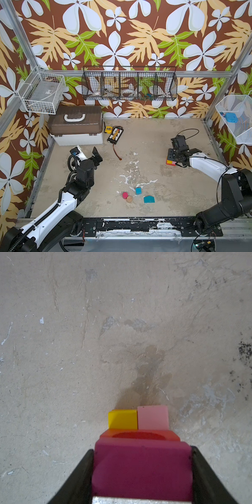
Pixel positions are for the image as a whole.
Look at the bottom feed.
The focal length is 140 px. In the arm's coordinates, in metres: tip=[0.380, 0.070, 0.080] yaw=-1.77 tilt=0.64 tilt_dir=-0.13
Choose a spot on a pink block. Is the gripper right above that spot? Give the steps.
Pink block: at (153, 418)
Going straight down, the gripper lands at: (139, 435)
Offset right in the picture: about 0.014 m
Offset up in the picture: about 0.020 m
Picture right, in the arm's axes = (cos(yaw), sin(yaw)) = (cos(-1.77), sin(-1.77)) = (-0.198, -0.980)
Picture up, in the arm's axes = (-sin(yaw), cos(yaw)) = (0.980, -0.198)
Move = offset right * picture right + offset up * picture up = 0.014 * (-0.198, -0.980) + 0.020 * (0.980, -0.198) = (0.017, -0.018) m
Target = tip + move = (0.380, 0.070) + (0.017, -0.018) = (0.397, 0.052) m
Distance to move = sqrt(0.017^2 + (-0.018)^2) = 0.025 m
Lined up (within 0.02 m)? 0.025 >= 0.02, so no
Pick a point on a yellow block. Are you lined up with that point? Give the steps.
Yellow block: at (122, 420)
Going straight down, the gripper lands at: (139, 435)
Offset right in the picture: about -0.015 m
Offset up in the picture: about 0.018 m
Picture right, in the arm's axes = (cos(yaw), sin(yaw)) = (cos(-1.77), sin(-1.77)) = (-0.198, -0.980)
Picture up, in the arm's axes = (-sin(yaw), cos(yaw)) = (0.980, -0.198)
Move = offset right * picture right + offset up * picture up = -0.015 * (-0.198, -0.980) + 0.018 * (0.980, -0.198) = (0.021, 0.011) m
Target = tip + move = (0.380, 0.070) + (0.021, 0.011) = (0.401, 0.081) m
Distance to move = sqrt(0.021^2 + 0.011^2) = 0.024 m
Lined up (within 0.02 m)? 0.024 >= 0.02, so no
